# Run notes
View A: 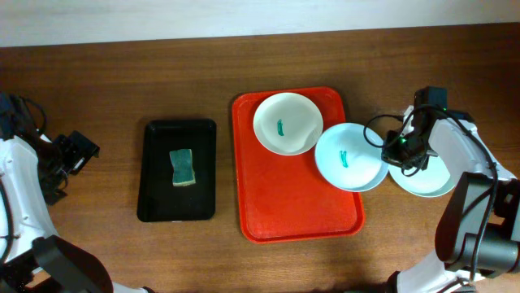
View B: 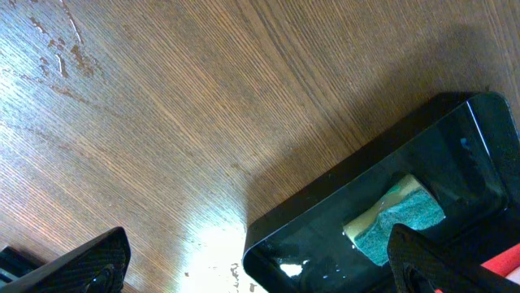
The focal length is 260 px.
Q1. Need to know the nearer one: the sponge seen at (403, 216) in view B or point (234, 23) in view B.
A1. point (234, 23) in view B

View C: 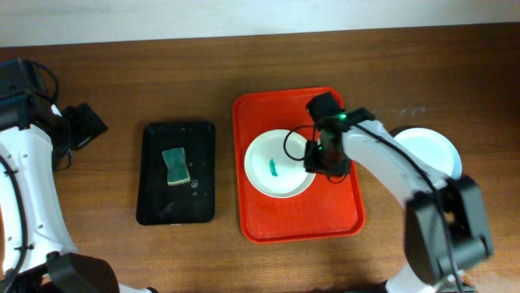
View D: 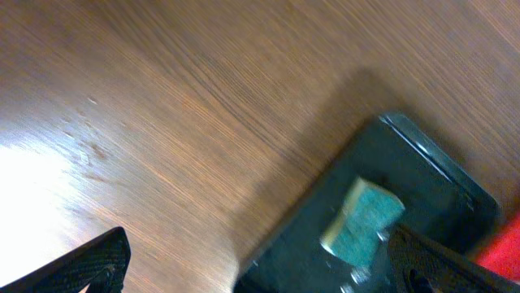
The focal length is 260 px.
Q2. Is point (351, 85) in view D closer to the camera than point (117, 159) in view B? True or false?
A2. false

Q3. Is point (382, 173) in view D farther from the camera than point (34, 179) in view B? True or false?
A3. true

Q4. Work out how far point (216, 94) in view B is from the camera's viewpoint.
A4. 0.229 m

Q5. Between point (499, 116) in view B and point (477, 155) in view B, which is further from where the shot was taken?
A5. point (477, 155) in view B

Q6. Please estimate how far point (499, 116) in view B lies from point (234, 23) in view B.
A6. 0.239 m

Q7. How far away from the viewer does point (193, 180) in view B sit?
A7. 0.257 m

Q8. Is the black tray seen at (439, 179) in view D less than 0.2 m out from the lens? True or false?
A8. false

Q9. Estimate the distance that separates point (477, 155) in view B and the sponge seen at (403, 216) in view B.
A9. 0.102 m

